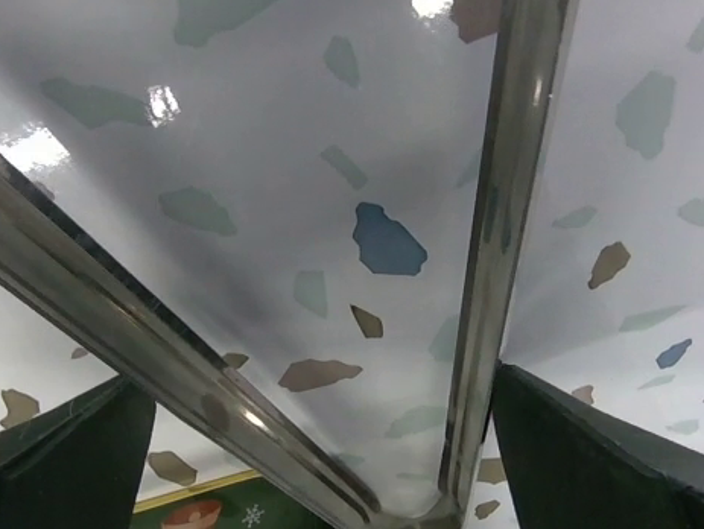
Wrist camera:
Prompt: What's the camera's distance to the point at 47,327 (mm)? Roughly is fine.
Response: About 133 mm.

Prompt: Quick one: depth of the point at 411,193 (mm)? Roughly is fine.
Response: About 116 mm.

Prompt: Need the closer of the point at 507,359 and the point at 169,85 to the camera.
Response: The point at 169,85.

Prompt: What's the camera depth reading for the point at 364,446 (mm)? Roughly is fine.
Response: About 172 mm.

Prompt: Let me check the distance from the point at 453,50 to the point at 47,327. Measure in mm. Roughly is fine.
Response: About 104 mm.

